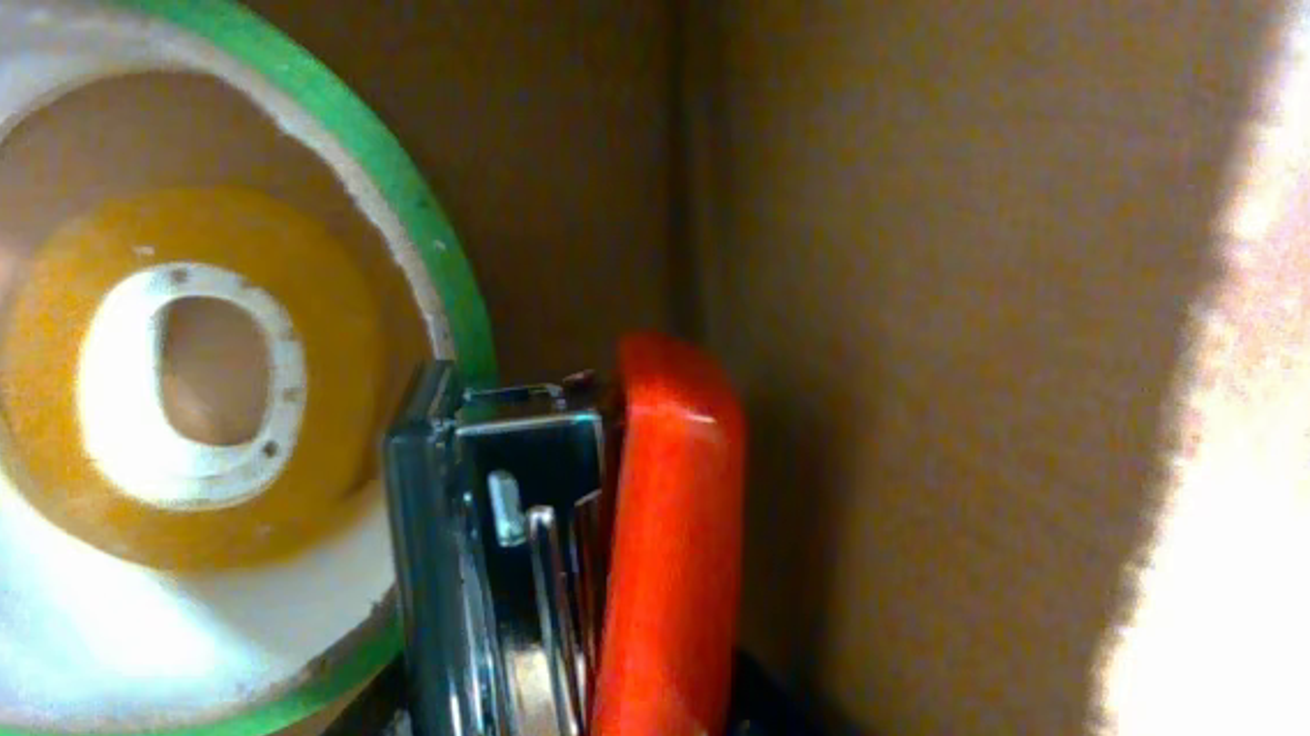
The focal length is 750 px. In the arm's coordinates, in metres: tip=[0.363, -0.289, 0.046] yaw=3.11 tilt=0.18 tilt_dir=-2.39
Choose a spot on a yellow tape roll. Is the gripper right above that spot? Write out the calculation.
Yellow tape roll: pixel (227, 229)
Spot straight below the gripper: (577, 682)
Offset right in the picture ≈ -0.049 m
Offset up in the picture ≈ 0.052 m
Picture right, in the arm's axes = (cos(yaw), sin(yaw)) = (cos(3.11), sin(3.11)) = (-1.000, 0.032)
Picture up, in the arm's axes = (-sin(yaw), cos(yaw)) = (-0.032, -1.000)
Move = offset right × picture right + offset up × picture up = -0.049 × (-1.000, 0.032) + 0.052 × (-0.032, -1.000) = (0.047, -0.054) m
Goal = tip + move = (0.363, -0.289) + (0.047, -0.054) = (0.410, -0.343) m
Distance to move = √(0.047² + (-0.054)²) = 0.072 m
Lined up (within 0.02 m)? 0.072 ≥ 0.02, so no
